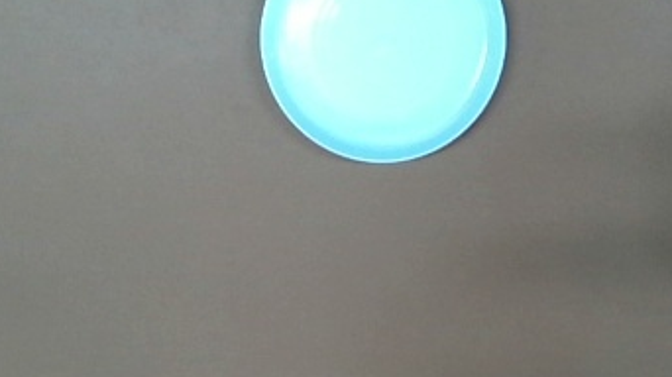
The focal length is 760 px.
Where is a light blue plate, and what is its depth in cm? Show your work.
Position in the image: (386, 14)
Opposite edges: (260, 38), (505, 38)
Size in pixels = 505 - 260 = 245 px
True size ≈ 18.6 cm
Distance from the camera = focal length × true size / size in pixels = 760 × 18.6 / 245 = 57.7 cm
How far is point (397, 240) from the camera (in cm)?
62.2
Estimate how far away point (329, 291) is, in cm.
63.4
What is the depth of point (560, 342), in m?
0.631
